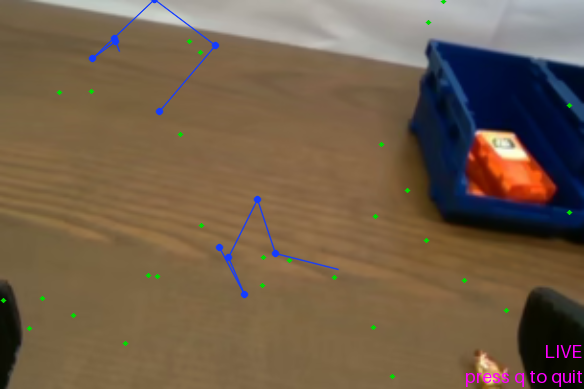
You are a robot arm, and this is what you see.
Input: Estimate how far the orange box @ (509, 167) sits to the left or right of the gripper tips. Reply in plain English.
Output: It's 16.3 cm right.
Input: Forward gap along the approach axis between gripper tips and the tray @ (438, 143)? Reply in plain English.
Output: That'd be 29.9 cm.
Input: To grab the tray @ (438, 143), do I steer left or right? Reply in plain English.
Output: Confirmed: right.
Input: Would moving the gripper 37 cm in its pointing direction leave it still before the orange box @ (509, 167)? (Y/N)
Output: N
